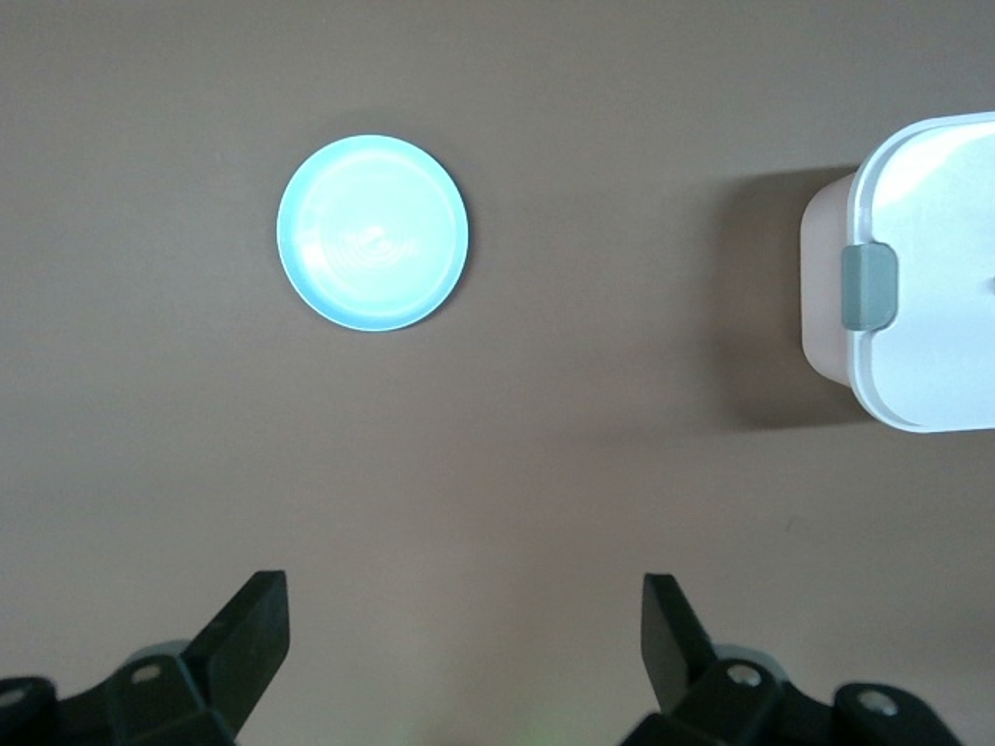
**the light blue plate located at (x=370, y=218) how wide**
18.7cm

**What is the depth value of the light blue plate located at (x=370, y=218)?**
59.0cm

